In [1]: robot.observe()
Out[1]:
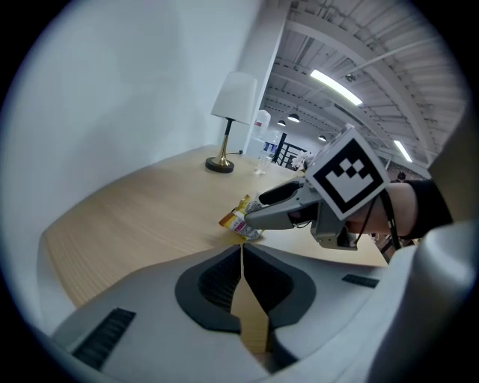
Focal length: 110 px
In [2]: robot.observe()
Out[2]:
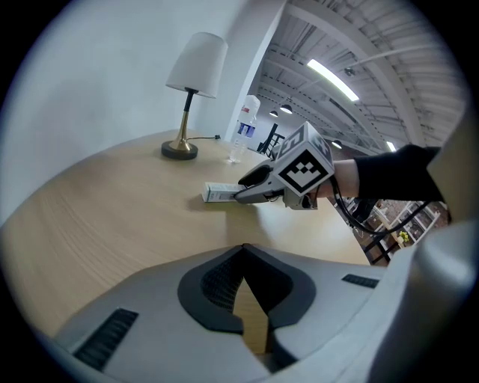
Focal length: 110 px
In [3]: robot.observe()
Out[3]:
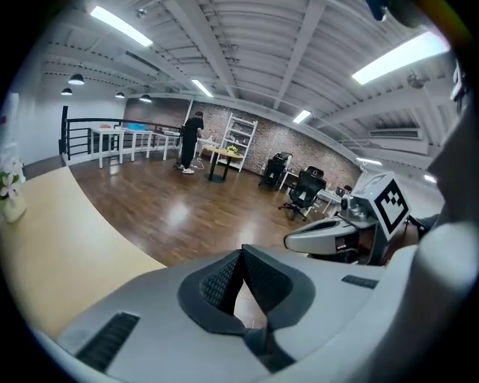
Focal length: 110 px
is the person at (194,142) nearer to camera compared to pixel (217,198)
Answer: Nope
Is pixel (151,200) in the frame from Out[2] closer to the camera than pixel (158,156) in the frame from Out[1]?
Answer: Yep
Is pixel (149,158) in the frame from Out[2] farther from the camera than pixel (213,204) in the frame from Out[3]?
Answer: Nope
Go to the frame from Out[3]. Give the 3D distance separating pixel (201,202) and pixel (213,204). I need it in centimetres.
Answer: ~19.4 centimeters
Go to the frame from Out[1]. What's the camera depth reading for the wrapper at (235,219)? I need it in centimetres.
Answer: ~20.4 centimeters
